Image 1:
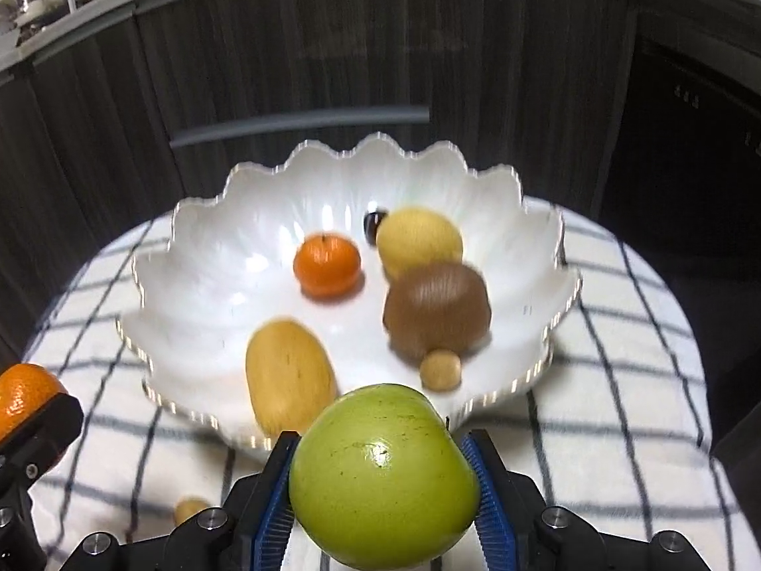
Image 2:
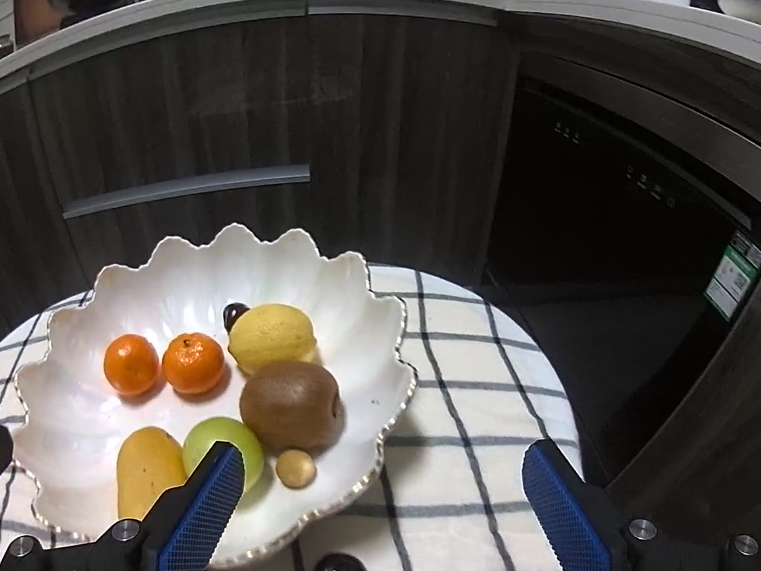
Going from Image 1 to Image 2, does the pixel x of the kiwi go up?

no

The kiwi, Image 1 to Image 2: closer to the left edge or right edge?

left edge

